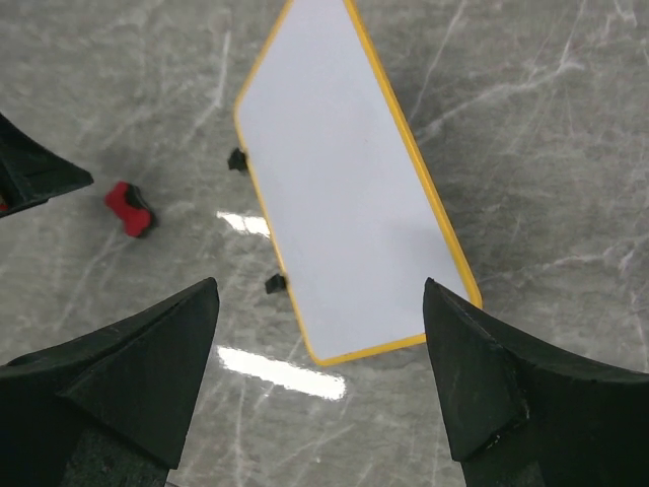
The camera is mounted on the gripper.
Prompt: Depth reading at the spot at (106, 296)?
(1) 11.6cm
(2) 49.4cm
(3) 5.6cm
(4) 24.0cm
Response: 2

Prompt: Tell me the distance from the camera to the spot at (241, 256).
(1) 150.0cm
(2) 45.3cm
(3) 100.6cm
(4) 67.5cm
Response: 2

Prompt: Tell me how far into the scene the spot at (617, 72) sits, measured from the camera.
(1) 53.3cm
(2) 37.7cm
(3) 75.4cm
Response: 2

